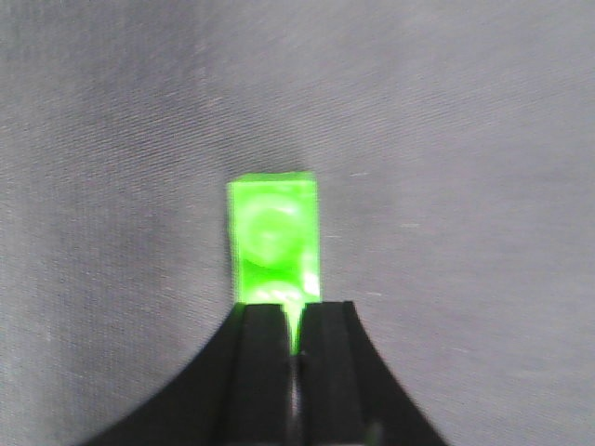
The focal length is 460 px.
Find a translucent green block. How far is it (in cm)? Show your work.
Location: (273, 206)
Opposite edges: (233, 264), (318, 261)
Apparent size = sqrt((318 - 233)^2 + (264 - 261)^2) = 85 px
True size ≈ 3.5 cm
Depth = focal length * true size / apparent size = 460 * 3.5 / 85 = 18.9 cm
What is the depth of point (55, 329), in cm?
21.3
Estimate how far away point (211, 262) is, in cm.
20.3
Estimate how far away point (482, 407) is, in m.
0.210
